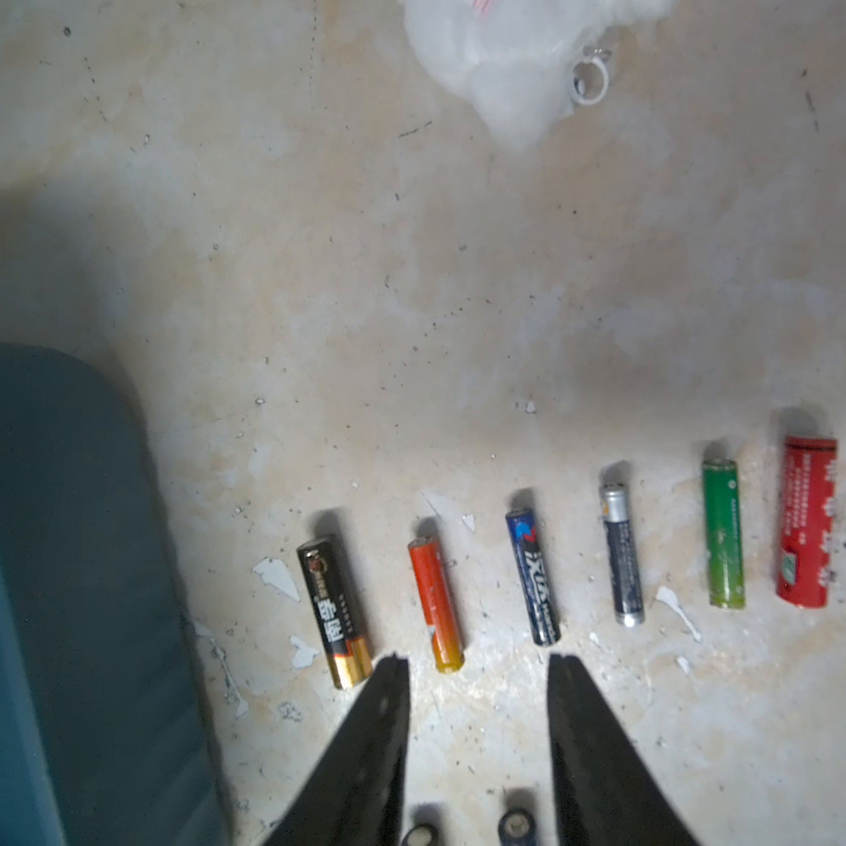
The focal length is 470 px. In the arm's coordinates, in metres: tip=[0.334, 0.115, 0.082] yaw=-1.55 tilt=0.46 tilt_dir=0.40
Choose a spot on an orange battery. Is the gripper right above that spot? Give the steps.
Orange battery: pixel (426, 559)
Where the gripper would land: (509, 562)
Gap right in the image ≈ -0.027 m
Gap up in the image ≈ 0.003 m
Image right, in the arm's axes = (cos(yaw), sin(yaw)) = (cos(-1.55), sin(-1.55)) = (0.021, -1.000)
Image up, in the arm's axes = (-sin(yaw), cos(yaw)) = (1.000, 0.021)
Move = gap right · image right + gap up · image up = -0.027 · (0.021, -1.000) + 0.003 · (1.000, 0.021) = (0.002, 0.027) m
New position = tip + move = (0.334, 0.115) + (0.002, 0.027) = (0.336, 0.142) m
Length of the move = √(0.002² + 0.027²) = 0.027 m
Lined up (within 0.02 m)? 0.027 ≥ 0.02, so no
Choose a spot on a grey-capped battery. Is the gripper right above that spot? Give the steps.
Grey-capped battery: pixel (628, 606)
Where the gripper would land: (509, 562)
Gap right in the image ≈ 0.039 m
Gap up in the image ≈ -0.008 m
Image right, in the arm's axes = (cos(yaw), sin(yaw)) = (cos(-1.55), sin(-1.55)) = (0.021, -1.000)
Image up, in the arm's axes = (-sin(yaw), cos(yaw)) = (1.000, 0.021)
Move = gap right · image right + gap up · image up = 0.039 · (0.021, -1.000) + (-0.008) · (1.000, 0.021) = (-0.007, -0.039) m
New position = tip + move = (0.334, 0.115) + (-0.007, -0.039) = (0.327, 0.076) m
Length of the move = √((-0.007)² + (-0.039)²) = 0.040 m
Lined up (within 0.02 m)? 0.040 ≥ 0.02, so no
